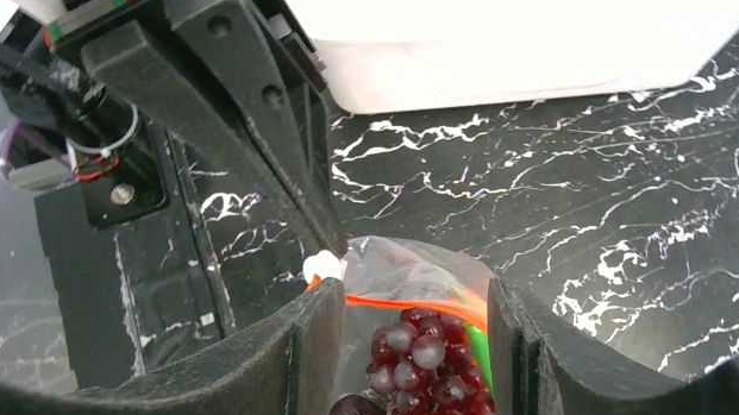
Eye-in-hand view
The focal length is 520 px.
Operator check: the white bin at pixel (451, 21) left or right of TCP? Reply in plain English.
Going by the photo, right.
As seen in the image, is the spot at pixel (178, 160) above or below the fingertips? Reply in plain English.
In the image, the spot at pixel (178, 160) is above the fingertips.
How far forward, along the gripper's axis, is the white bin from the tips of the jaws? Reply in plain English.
27.2 cm or so.
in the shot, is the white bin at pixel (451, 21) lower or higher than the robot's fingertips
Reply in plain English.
In the shot, the white bin at pixel (451, 21) appears higher than the robot's fingertips.
